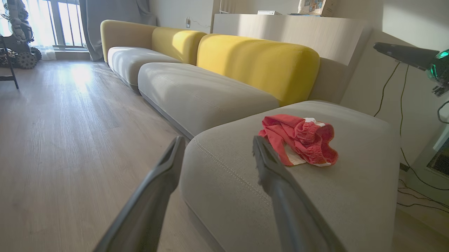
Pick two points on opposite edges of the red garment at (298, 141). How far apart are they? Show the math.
Real span: about 12.6 cm
Endpoints: (298, 164), (299, 117)
Apparent span = sqrt((299 - 298)^2 + (164 - 117)^2) = 47 px
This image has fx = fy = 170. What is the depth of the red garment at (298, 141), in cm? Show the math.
Depth = focal length * real span / apparent span = 170 * 12.6 / 47 = 45.6 cm
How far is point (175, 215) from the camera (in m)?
0.649
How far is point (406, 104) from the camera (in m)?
1.037
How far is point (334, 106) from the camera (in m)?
1.033
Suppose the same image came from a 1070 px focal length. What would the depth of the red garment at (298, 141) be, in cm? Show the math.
Depth = focal length * real span / apparent span = 1070 * 12.6 / 47 = 286.9 cm
